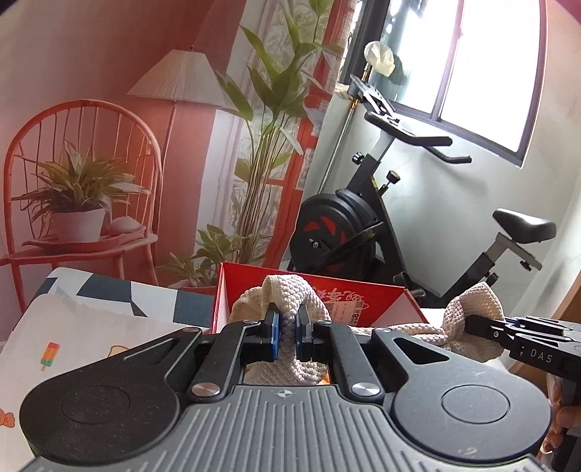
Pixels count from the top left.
From where this photo was taken, how far away is the cream knitted cloth seen at (287,291) (m)? Return JSON.
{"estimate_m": 0.141}
From where this photo was taken, how far away is the table seen at (91,341) (m)? Return JSON.
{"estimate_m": 0.311}
From where this photo was taken, how far away is the spot at pixel (69,288) (m)? Return JSON.
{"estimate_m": 0.377}
From where this photo was taken, how far away is the open red box seen at (378,294) (m)? Return JSON.
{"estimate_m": 0.426}
